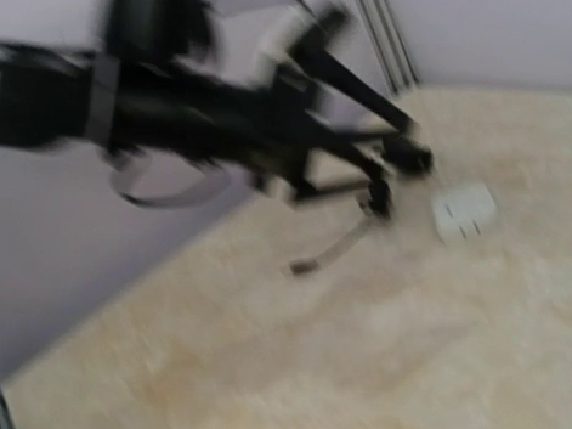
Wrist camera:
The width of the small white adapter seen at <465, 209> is 0.05m.
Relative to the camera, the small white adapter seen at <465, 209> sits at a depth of 0.55m.
